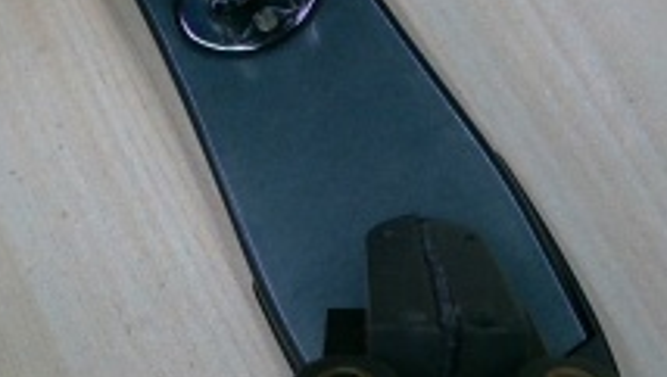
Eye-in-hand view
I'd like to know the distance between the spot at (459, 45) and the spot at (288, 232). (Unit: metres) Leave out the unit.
0.054
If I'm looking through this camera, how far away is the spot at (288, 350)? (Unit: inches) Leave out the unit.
3.8
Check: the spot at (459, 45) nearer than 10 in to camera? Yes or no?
yes
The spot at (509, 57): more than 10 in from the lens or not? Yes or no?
no
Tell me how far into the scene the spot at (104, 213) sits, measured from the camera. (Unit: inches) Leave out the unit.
5.4
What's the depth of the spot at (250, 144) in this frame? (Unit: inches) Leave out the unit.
4.8
